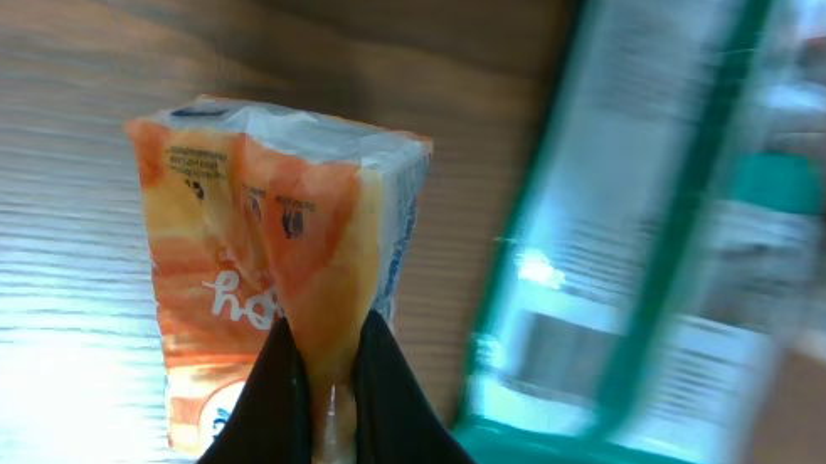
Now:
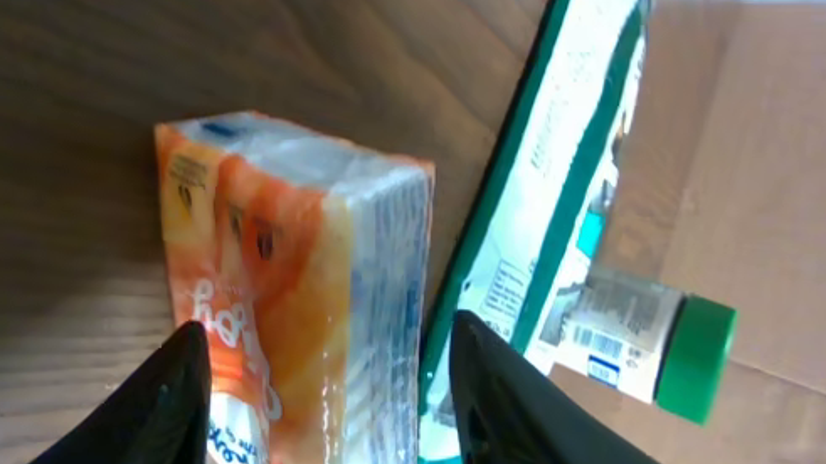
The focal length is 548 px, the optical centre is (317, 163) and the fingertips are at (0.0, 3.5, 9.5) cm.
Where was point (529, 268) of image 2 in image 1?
[631, 226]
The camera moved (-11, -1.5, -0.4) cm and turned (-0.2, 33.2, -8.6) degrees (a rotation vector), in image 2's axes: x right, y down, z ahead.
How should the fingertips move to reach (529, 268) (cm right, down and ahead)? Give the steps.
In image 1: (631, 226)
Lens distortion: small
Without the rotation = (631, 226) rotated by (0.2, -33.2, 8.6) degrees = (275, 234)
Shift in x = 275 − 529 = -254 px
Pixels from centre = 275 − 317 = -42 px
Depth = (focal length × move right − pixels from centre × move ahead) / shift = (548 × (-11) − (-42) × (-0.4)) / (-254) = (-6028 − 16.8) / (-254) = -6044.8 / (-254) = 23.8 cm
Right of the camera = (x − centre x) × depth / focal length = (529 − 317) × 23.8 / 548 = 9.2 cm
Down from the camera = (y − centre y) × depth / focal length = (268 − 163) × 23.8 / 548 = 4.6 cm
From the fingertips = (right, down, depth) − fingertips = (9.2, 4.6, 23.8) − (0.0, 3.5, 9.5) = (9.2, 1.1, 14.3) cm
Would closing now pinch that exact spot? no
